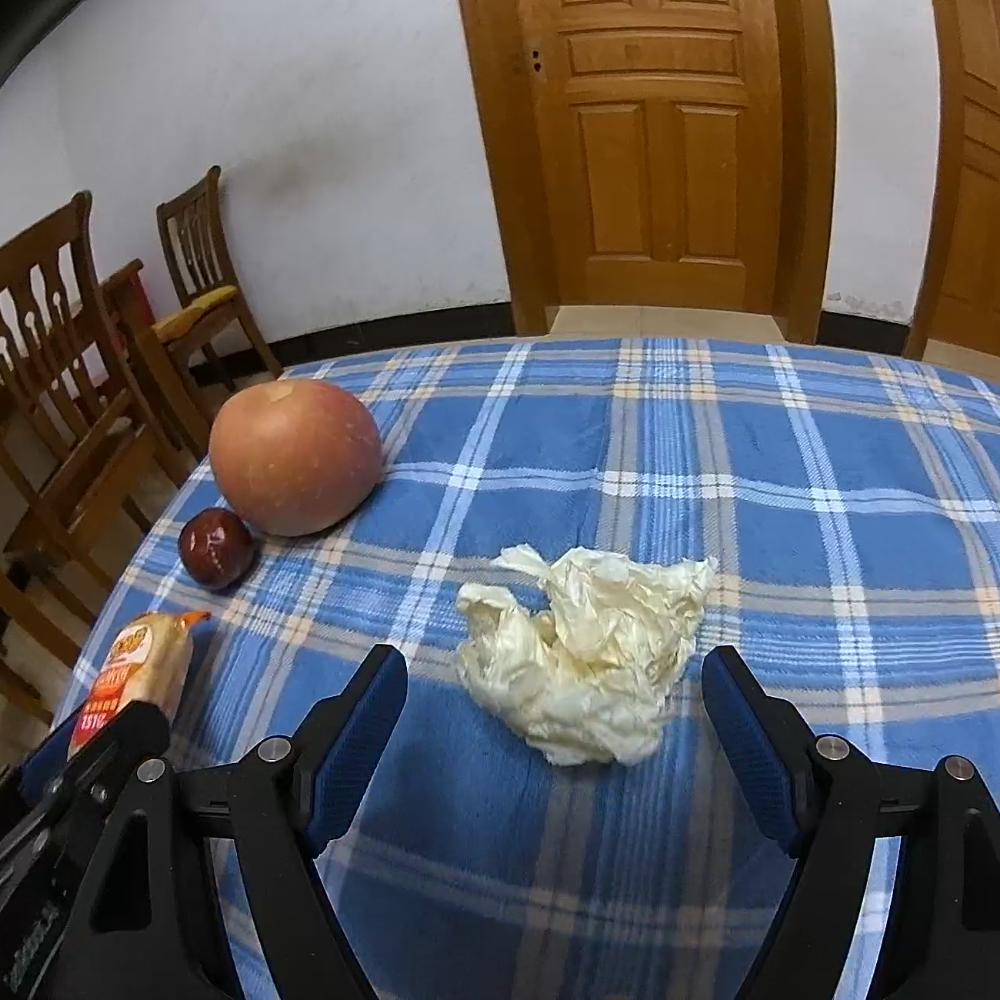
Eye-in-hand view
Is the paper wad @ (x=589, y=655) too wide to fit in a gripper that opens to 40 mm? yes
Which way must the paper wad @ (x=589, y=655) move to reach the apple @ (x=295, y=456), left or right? left
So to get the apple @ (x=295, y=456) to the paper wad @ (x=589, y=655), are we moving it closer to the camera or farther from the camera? closer
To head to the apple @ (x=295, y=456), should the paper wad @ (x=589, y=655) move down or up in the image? up
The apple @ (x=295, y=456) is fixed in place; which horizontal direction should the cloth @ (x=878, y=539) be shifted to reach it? left
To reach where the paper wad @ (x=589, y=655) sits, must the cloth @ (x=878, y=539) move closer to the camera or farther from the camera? closer
